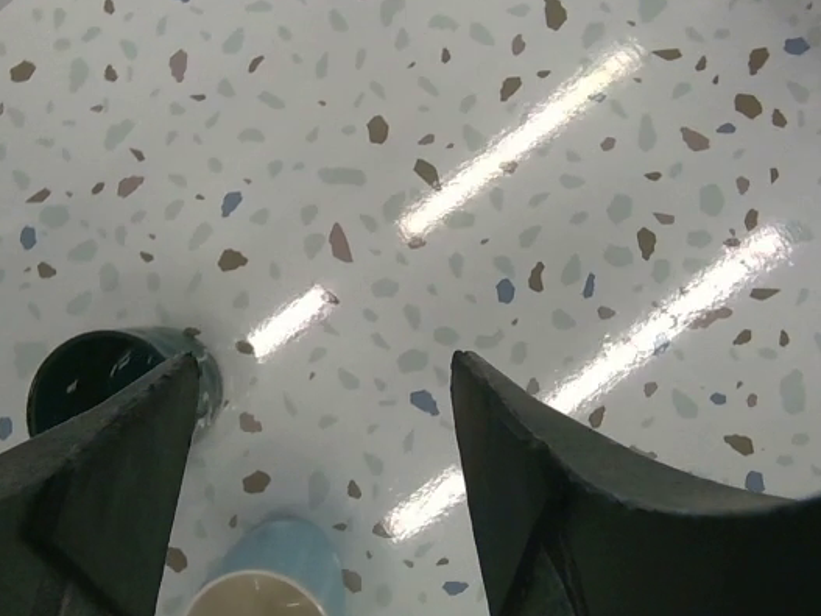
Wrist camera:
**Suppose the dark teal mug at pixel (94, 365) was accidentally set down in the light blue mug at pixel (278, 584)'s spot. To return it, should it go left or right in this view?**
left

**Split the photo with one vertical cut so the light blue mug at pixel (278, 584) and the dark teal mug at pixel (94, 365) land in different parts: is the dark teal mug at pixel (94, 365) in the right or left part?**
left

